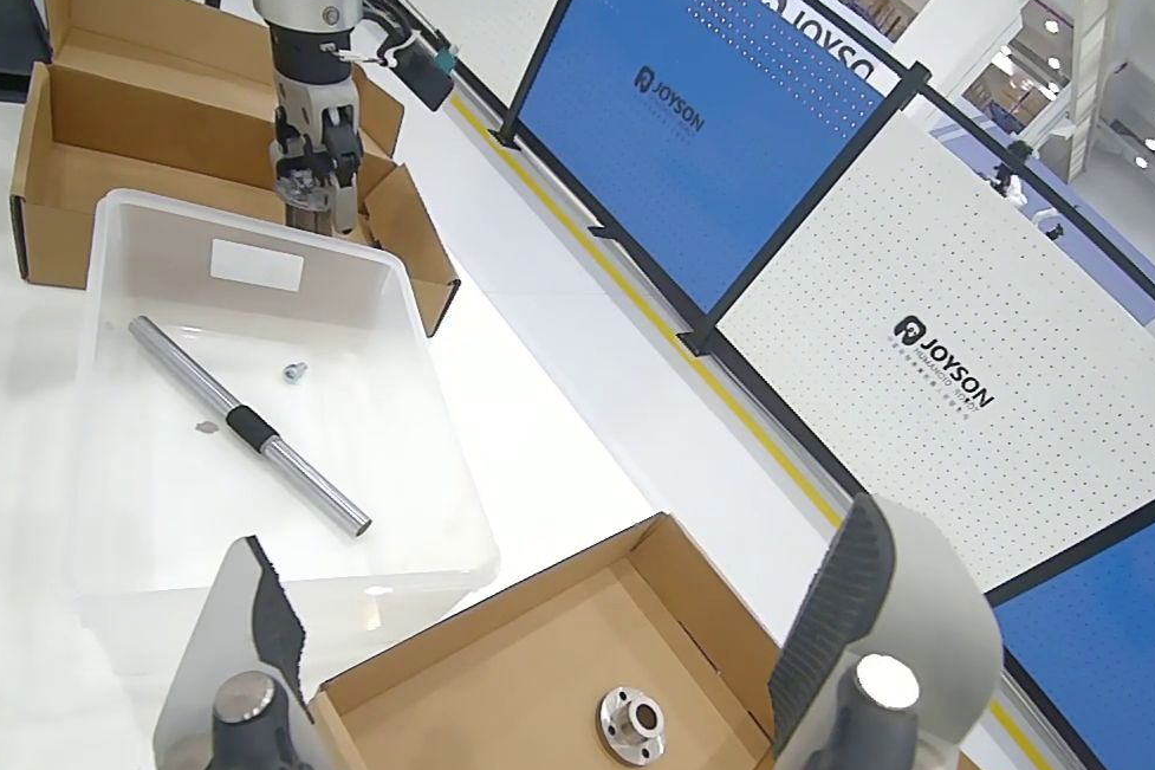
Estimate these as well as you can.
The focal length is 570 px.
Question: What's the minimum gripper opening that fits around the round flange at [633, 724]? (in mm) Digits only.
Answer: 46

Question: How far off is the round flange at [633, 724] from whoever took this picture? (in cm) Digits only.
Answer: 37.3

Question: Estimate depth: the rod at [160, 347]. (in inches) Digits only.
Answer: 14.8

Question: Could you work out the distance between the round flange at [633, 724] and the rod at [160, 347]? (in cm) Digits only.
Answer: 40.5

